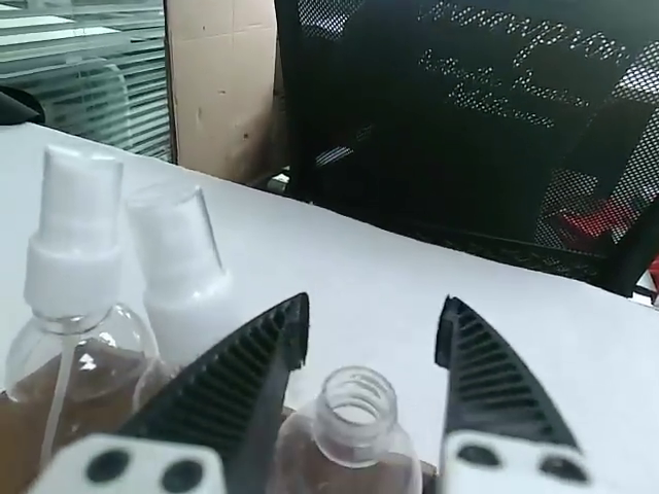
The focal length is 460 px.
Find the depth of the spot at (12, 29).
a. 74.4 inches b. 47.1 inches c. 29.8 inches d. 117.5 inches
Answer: c
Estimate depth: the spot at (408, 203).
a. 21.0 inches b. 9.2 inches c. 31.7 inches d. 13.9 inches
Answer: a
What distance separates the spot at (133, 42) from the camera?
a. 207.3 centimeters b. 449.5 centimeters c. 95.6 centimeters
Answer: c
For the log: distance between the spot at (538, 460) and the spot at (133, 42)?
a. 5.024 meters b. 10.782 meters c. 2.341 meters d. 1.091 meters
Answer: d
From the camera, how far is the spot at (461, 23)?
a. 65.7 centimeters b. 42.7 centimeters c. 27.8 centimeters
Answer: b
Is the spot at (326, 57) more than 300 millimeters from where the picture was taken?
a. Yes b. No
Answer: a
